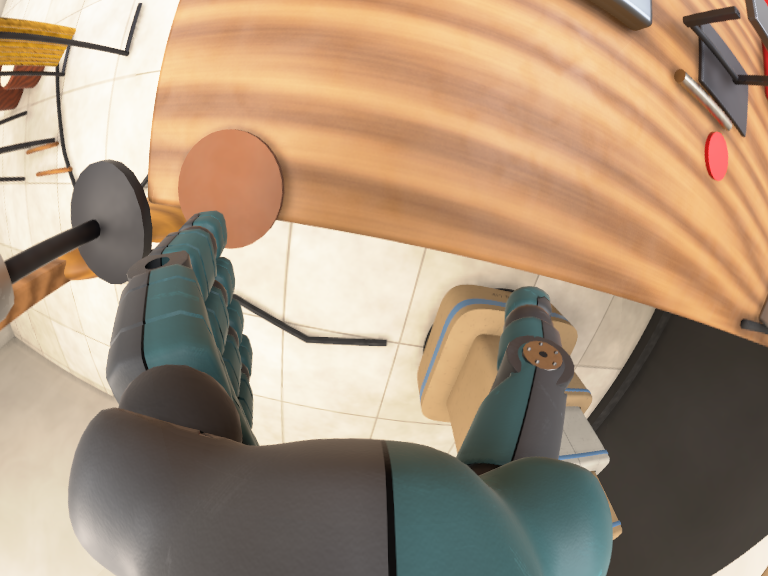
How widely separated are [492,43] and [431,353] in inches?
38.36

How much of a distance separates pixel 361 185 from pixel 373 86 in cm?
7.0

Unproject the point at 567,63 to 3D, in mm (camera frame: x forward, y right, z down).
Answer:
(153, 138, -168)

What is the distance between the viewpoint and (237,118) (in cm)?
17.4

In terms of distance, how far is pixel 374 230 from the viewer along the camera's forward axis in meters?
0.21

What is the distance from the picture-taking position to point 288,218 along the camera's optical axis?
0.21 metres

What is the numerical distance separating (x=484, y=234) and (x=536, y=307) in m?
0.08

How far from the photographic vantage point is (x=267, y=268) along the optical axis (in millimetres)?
1012

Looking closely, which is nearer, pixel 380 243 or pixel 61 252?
pixel 61 252

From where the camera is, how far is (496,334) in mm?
901

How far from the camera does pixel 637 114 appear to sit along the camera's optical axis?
163 mm

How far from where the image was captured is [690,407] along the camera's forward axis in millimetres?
807

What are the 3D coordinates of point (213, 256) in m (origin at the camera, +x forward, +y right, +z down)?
(0.119, -0.075, -0.014)

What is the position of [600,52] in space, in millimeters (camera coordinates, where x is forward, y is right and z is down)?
(144, 173, -188)

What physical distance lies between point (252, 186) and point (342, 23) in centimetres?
13.2

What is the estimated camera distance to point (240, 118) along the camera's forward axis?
0.571 ft

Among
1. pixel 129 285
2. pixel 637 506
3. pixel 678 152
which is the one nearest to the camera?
pixel 129 285

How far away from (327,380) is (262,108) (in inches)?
46.73

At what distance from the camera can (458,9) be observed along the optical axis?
0.464 feet

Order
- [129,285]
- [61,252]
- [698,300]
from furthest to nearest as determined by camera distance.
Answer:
[698,300] > [61,252] > [129,285]

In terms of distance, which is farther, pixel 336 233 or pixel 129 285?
pixel 336 233

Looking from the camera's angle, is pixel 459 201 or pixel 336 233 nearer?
pixel 459 201

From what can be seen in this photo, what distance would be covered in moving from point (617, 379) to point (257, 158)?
186.7cm
